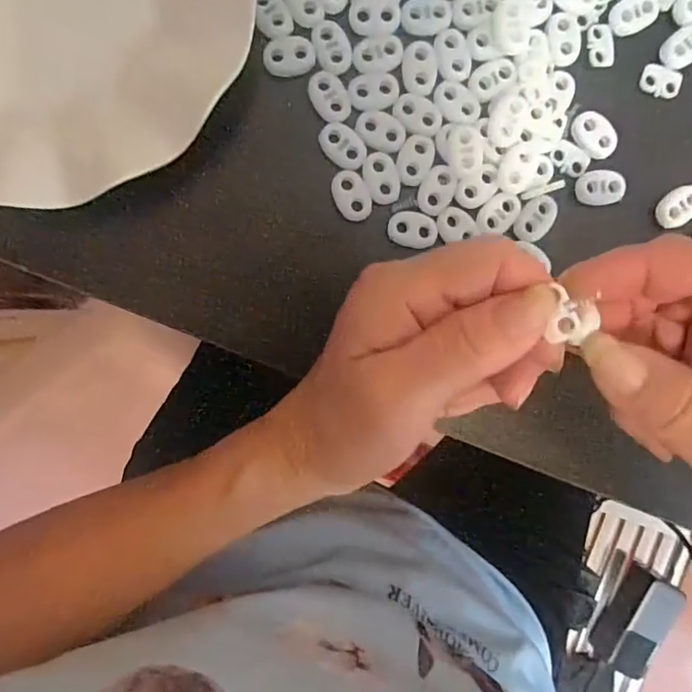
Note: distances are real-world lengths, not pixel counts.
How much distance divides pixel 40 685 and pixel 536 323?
20.5 cm

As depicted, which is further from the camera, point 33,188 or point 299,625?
point 299,625

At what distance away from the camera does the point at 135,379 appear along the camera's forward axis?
3.273ft

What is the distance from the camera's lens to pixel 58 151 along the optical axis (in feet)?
0.700

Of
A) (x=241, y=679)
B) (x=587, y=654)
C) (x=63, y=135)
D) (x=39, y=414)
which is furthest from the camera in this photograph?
(x=39, y=414)

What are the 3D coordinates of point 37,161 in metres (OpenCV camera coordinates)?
(-0.123, -0.074, 0.212)

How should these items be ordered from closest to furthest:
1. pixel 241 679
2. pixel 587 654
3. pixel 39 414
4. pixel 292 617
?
1. pixel 241 679
2. pixel 292 617
3. pixel 587 654
4. pixel 39 414

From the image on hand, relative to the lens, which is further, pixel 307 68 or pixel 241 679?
pixel 307 68

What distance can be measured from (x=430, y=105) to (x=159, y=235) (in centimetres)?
13.2

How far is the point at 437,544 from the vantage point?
0.343 m

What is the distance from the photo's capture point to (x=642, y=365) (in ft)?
0.546

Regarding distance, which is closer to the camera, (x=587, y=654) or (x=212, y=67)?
(x=212, y=67)

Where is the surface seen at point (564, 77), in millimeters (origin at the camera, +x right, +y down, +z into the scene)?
(98, -121, 239)

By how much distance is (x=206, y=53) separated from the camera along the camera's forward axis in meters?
0.227

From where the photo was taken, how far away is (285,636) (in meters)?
0.225

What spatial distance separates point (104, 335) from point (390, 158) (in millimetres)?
813

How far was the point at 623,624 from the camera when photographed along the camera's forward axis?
2.281 feet

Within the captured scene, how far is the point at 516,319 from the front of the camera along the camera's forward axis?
16.4cm

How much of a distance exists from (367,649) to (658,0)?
1.057ft

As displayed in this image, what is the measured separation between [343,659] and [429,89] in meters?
0.251

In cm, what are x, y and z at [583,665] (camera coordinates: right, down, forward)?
(31.6, 42.5, 70.6)

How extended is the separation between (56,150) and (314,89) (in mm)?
109

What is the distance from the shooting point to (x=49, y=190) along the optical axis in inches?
8.28
